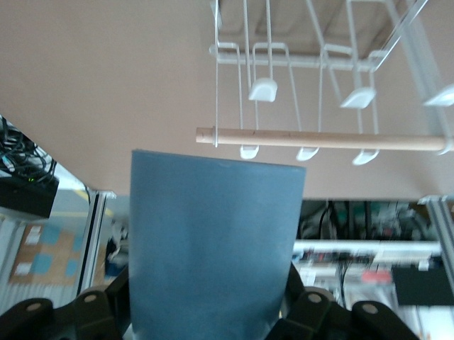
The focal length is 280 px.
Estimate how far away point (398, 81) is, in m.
0.43
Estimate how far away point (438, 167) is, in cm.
71.4
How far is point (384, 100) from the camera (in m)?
0.47
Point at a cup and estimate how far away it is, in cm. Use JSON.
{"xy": [213, 241], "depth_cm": 11.0}
